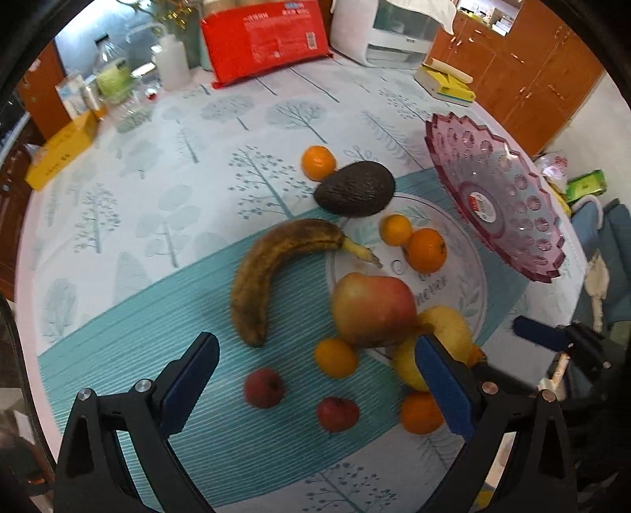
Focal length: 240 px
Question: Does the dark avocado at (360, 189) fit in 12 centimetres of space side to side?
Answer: Yep.

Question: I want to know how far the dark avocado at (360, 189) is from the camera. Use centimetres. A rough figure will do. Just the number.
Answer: 21

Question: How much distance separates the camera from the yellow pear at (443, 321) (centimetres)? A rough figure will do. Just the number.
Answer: 16

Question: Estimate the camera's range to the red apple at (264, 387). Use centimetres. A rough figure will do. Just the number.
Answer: 16

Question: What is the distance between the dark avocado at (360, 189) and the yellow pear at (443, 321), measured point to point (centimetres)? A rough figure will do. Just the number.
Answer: 14

